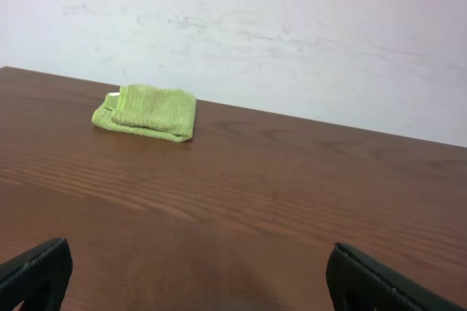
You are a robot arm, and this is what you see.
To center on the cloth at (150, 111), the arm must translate left.
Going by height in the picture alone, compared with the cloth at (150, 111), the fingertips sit lower.
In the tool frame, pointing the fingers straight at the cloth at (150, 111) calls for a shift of 8cm left and 7cm down.
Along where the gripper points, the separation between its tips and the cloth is 40cm.
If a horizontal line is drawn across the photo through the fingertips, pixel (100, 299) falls below it.
